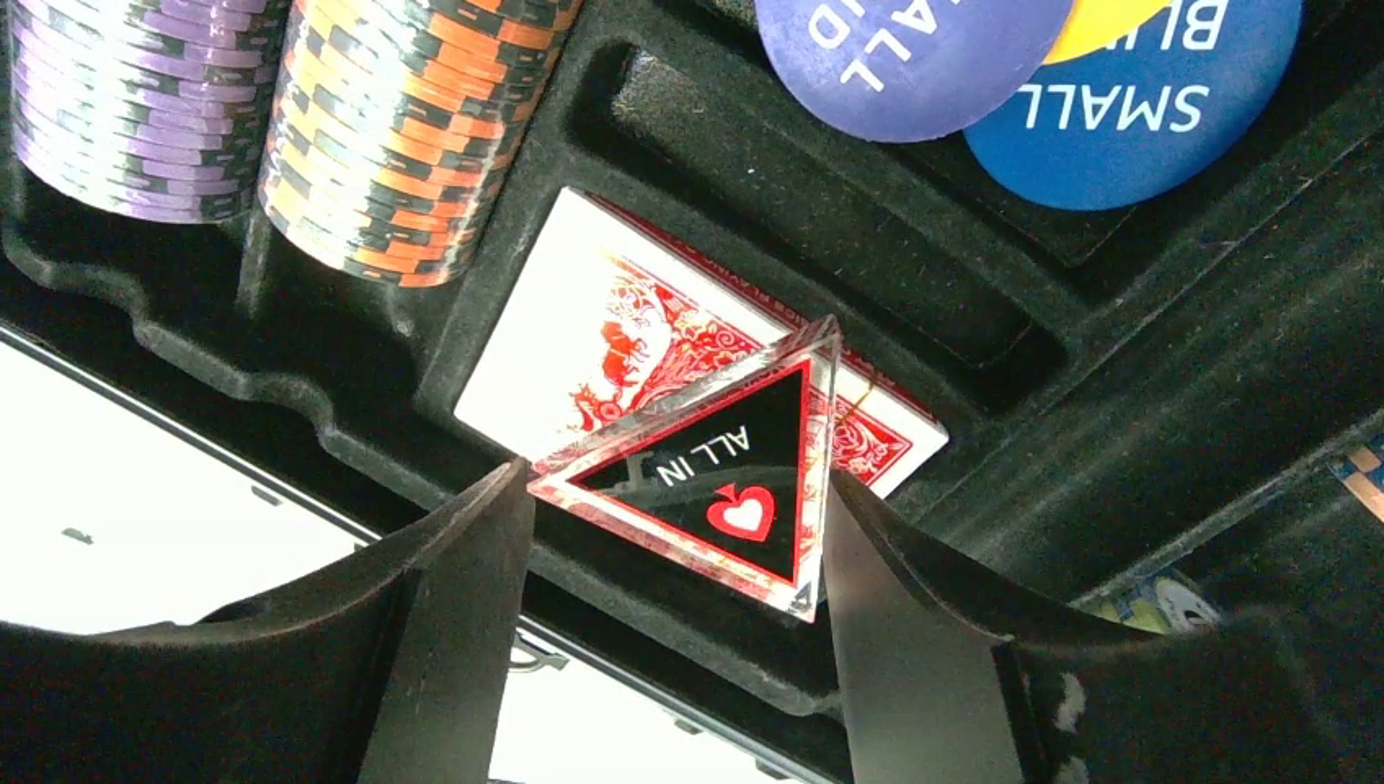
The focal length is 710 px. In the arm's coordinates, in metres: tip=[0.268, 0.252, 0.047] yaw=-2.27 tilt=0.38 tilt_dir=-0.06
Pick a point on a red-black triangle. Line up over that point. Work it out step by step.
Red-black triangle: at (714, 469)
Where the gripper would land: (677, 477)
Error right in the image ≈ 0.009 m
Error up in the image ≈ 0.008 m
Image right, in the arm's axes = (cos(yaw), sin(yaw)) = (cos(-2.27), sin(-2.27)) = (-0.644, -0.765)
Image up, in the arm's axes = (-sin(yaw), cos(yaw)) = (0.765, -0.644)
Move = error right × image right + error up × image up = 0.009 × (-0.644, -0.765) + 0.008 × (0.765, -0.644) = (0.000, -0.012) m
New position = tip + move = (0.268, 0.252) + (0.000, -0.012) = (0.268, 0.240) m
Distance to move = √(0.000² + (-0.012)²) = 0.012 m
Lined up before moving (within 0.02 m)? 0.012 < 0.02, so yes
